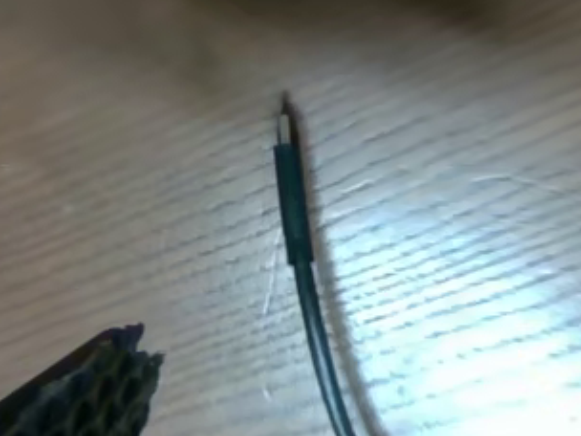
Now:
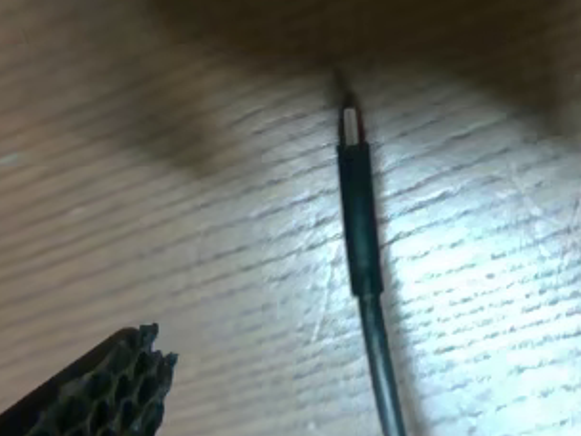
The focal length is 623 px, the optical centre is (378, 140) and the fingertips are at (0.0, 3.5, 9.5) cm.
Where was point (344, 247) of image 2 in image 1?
[286, 233]
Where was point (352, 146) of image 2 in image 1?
[284, 145]
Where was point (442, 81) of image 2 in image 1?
[356, 94]
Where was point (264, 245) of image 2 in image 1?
[221, 233]
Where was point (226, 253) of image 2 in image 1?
[190, 241]
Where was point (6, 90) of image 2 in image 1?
[13, 110]
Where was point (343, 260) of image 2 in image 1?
[285, 244]
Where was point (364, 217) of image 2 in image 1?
[298, 204]
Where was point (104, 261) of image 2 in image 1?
[89, 250]
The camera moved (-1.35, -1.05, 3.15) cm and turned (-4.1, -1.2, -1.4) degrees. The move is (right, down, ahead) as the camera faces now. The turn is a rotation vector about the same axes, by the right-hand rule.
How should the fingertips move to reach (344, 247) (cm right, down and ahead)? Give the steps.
Match in image 1: (286, 233)
Lens distortion: small
With the camera's turn undone = (286, 233) rotated by (4.1, 1.2, 1.4) degrees = (298, 186)
Disparity in y = 186 - 247 = -61 px
Pixels from centre = 186 - 140 = 46 px
Depth = (focal length * move down - pixels from centre * move ahead) / disparity = (623 * (-1.05) - 46 * 3.15) / (-61) = (-654.15 - 144.9) / (-61) = -799.05 / (-61) = 13.1 cm
Right of the camera = (x - centre x) * depth / focal length = (344 - 378) * 13.1 / 623 = -0.7 cm
Down from the camera = (y - centre y) * depth / focal length = (247 - 140) * 13.1 / 623 = 2.2 cm
From the fingertips = (right, down, depth) - fingertips = (-0.7, 2.2, 13.1) - (0.0, 3.5, 9.5) = (-0.7, -1.3, 3.6) cm
Would closing now pinch that exact spot? no
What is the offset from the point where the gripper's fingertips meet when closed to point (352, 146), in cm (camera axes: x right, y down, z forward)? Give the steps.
Match in image 1: (284, 145)
Lens distortion: small
With the camera's turn undone = (284, 145) rotated by (4.1, 1.2, 1.4) degrees = (298, 98)
Disparity in x = 298 - 352 = -54 px
Pixels from centre = 298 - 378 = -80 px
Depth = (focal length * move right - pixels from centre * move ahead) / disparity = (623 * (-1.35) - (-80) * 3.15) / (-54) = (-841.05 - (-252)) / (-54) = -589.05 / (-54) = 10.9 cm
Right of the camera = (x - centre x) * depth / focal length = (352 - 378) * 10.9 / 623 = -0.5 cm
Down from the camera = (y - centre y) * depth / focal length = (146 - 140) * 10.9 / 623 = 0.1 cm
From the fingertips = (right, down, depth) - fingertips = (-0.5, 0.1, 10.9) - (0.0, 3.5, 9.5) = (-0.5, -3.4, 1.4) cm
Would closing now pinch that exact spot? no
